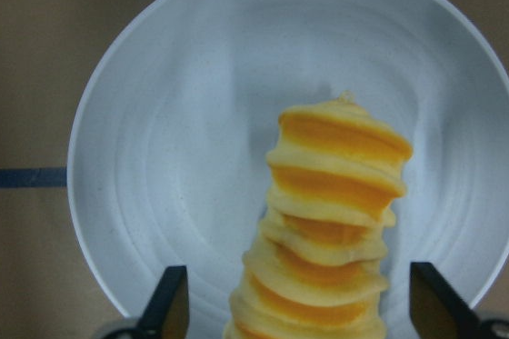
Question: how much do we translate the arm in the plane at right angles to the fingers to target the plate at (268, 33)
Roughly is fine. Don't use digits.
Answer: left: zero inches, then up: four inches

Question: Given the gripper's current pointing direction, how far ahead of the fingertips is the plate? Roughly is fine. Don't use digits.
Answer: two inches

